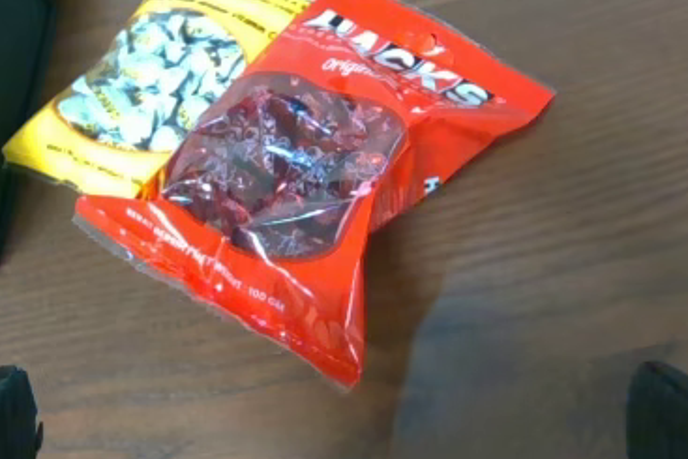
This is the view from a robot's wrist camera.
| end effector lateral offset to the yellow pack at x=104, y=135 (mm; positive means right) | -92 |
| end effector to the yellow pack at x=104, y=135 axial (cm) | 16.9 |
